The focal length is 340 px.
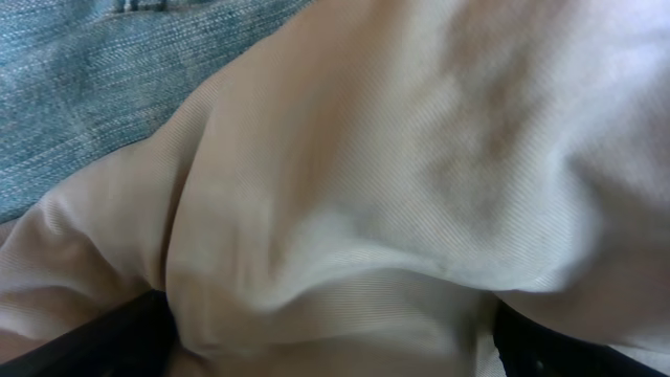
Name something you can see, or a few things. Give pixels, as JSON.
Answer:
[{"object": "beige cloth", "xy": [398, 189]}]

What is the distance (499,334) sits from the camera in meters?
0.092

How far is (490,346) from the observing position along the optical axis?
0.091m

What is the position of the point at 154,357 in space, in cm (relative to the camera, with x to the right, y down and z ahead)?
(-4.7, 4.3, 8.6)

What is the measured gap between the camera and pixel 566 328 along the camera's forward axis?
74mm

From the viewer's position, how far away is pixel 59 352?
0.060m

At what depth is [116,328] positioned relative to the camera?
0.236ft

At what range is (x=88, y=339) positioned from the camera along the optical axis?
6.6 centimetres

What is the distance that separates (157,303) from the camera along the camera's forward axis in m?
0.086

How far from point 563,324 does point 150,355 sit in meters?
0.099

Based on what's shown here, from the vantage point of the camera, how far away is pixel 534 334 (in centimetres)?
7.7

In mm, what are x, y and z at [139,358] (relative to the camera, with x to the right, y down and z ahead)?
(-47, 40, 81)
